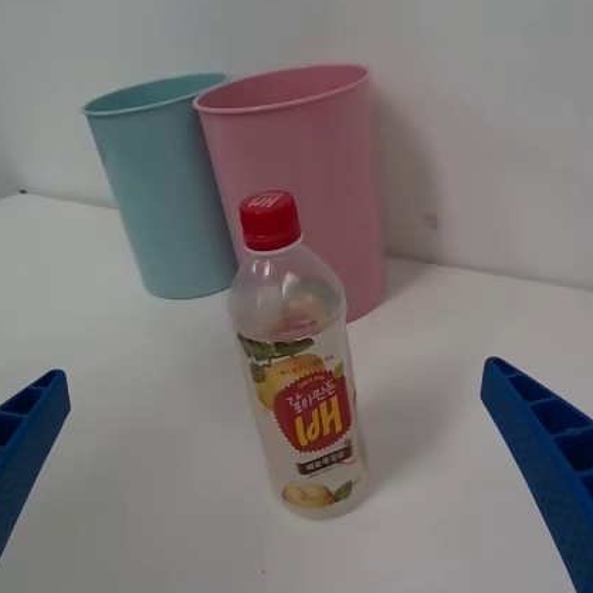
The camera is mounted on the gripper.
Give your best guess for how wide the bottle is.
Approx. 60 millimeters
At what distance from the camera does the bottle appear?
Approx. 303 millimeters
